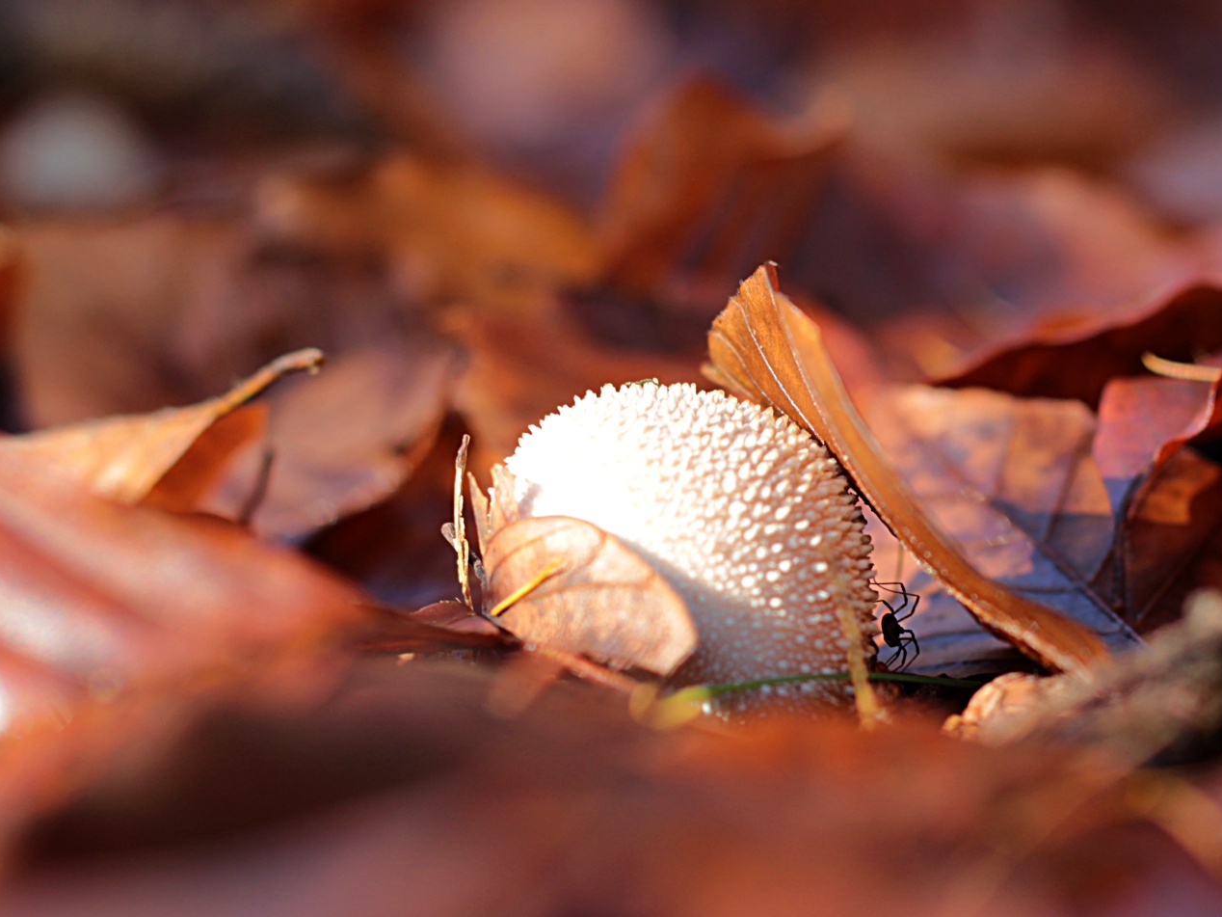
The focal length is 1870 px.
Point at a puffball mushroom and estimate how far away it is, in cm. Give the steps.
Location: (718, 525)
Opposite edges: (567, 406), (869, 655)
Size in the image = sqrt((869 - 567)^2 + (655 - 406)^2) = 391 px
Physical size ≈ 3.4 cm
Depth = focal length * physical size / size in the image = 1870 * 3.4 / 391 = 16.3 cm
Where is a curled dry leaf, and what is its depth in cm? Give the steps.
Location: (827, 410)
Opposite edges: (728, 306), (1068, 669)
Size in the image = sqrt((1068 - 728)^2 + (669 - 306)^2) = 497 px
Physical size ≈ 4.3 cm
Depth = focal length * physical size / size in the image = 1870 * 4.3 / 497 = 16.2 cm
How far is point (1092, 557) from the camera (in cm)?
19.1
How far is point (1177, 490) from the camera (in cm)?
19.4
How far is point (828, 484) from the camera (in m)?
0.166
